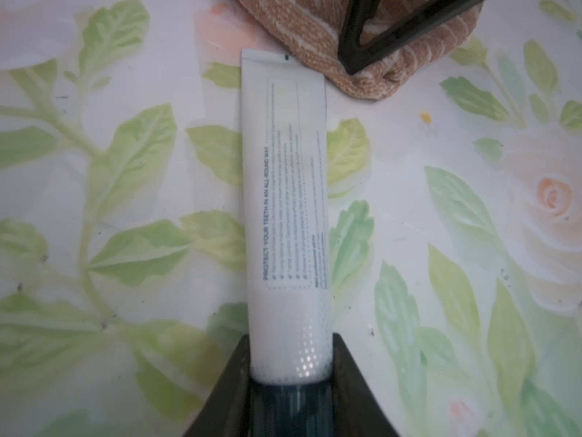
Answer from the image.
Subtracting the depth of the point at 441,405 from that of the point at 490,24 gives 8.5 cm.
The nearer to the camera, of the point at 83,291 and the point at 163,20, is the point at 83,291.
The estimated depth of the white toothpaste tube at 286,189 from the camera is 10.8 cm.
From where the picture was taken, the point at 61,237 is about 9.7 cm away.
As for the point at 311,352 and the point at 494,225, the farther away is the point at 494,225.
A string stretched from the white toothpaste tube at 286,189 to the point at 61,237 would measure 9.0 cm.
